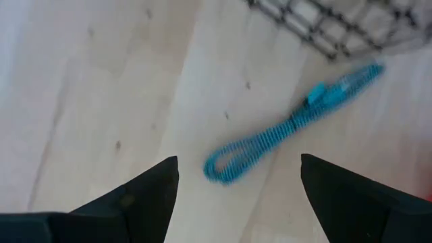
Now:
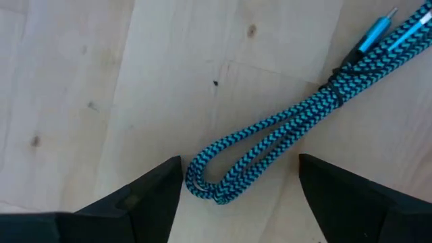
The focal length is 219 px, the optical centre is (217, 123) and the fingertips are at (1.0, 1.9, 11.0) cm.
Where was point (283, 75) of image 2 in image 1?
[265, 109]
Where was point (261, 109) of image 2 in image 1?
[252, 128]
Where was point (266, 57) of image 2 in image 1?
[256, 99]
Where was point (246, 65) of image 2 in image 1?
[244, 103]
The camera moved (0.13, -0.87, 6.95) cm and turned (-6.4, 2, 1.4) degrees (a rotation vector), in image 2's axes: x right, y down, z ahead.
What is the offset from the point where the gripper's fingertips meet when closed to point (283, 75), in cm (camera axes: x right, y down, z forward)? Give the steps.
Match in image 1: (265, 109)
Lens distortion: small
With the camera's turn undone = (265, 109) rotated by (6.4, -2, -1.4) degrees = (257, 83)
Disparity in x = 257 - 283 = -26 px
Pixels from centre = 257 - 217 = 40 px
Depth = (focal length · move right - pixels from centre · move ahead) / disparity = (219 · 0.13 - 40 · 6.95) / (-26) = (28.47 - 278) / (-26) = -249.53 / (-26) = 9.6 cm
Right of the camera = (x - centre x) · depth / focal length = (283 - 217) · 9.6 / 219 = 2.9 cm
Down from the camera = (y - centre y) · depth / focal length = (75 - 123) · 9.6 / 219 = -2.1 cm
From the fingertips = (right, down, depth) - fingertips = (2.9, -2.1, 9.6) - (1.0, 1.9, 11.0) = (1.9, -4.0, -1.4) cm
If I closed now, would that point be between the fingertips? no
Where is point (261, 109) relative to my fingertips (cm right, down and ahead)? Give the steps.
Match in image 1: (252, 128)
Lens distortion: small
With the camera's turn undone = (252, 128) rotated by (6.4, -2, -1.4) degrees = (244, 103)
Disparity in x = 244 - 261 = -17 px
Pixels from centre = 244 - 217 = 27 px
Depth = (focal length · move right - pixels from centre · move ahead) / disparity = (219 · 0.13 - 27 · 6.95) / (-17) = (28.47 - 187.65) / (-17) = -159.18 / (-17) = 9.4 cm
Right of the camera = (x - centre x) · depth / focal length = (261 - 217) · 9.4 / 219 = 1.9 cm
Down from the camera = (y - centre y) · depth / focal length = (109 - 123) · 9.4 / 219 = -0.6 cm
From the fingertips = (right, down, depth) - fingertips = (1.9, -0.6, 9.4) - (1.0, 1.9, 11.0) = (0.9, -2.5, -1.6) cm
If I closed now, would that point be between the fingertips? no
